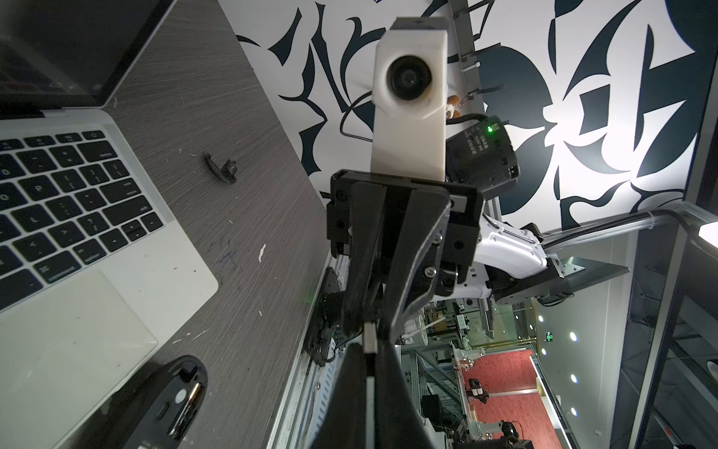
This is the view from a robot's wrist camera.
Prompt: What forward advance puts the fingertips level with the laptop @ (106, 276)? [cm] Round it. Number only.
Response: 11

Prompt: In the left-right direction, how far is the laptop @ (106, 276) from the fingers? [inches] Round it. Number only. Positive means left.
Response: +9

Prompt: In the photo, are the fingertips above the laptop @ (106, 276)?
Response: no

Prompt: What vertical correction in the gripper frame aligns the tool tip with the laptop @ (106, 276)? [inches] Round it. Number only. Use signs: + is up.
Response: -2

